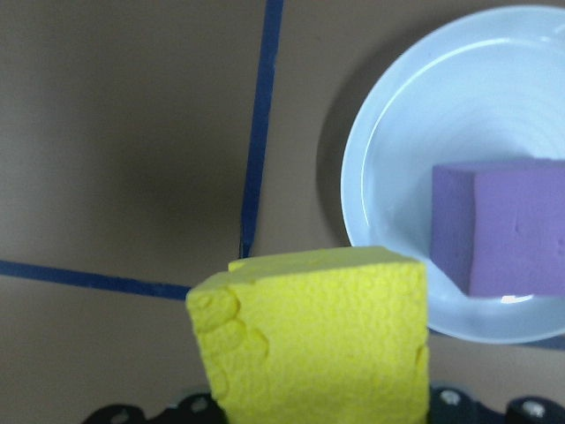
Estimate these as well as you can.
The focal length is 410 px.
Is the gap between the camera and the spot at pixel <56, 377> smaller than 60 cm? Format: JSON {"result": true}
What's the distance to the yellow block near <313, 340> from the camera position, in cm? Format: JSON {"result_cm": 10.8}
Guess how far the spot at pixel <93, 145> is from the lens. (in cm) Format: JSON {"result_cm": 25.4}
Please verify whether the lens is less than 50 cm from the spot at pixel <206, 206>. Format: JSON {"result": true}
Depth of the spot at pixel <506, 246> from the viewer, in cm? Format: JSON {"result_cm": 19.4}
